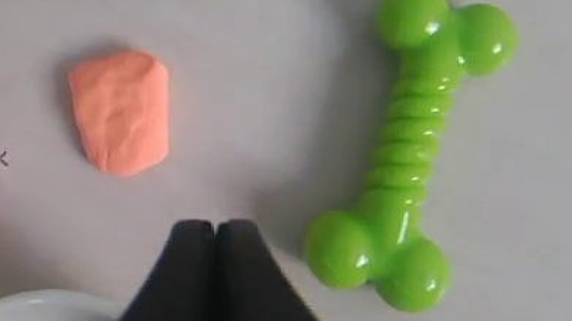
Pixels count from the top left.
Let's figure out how wide the clay at (118, 89) is. No need to be exact. -> ~0.04 m
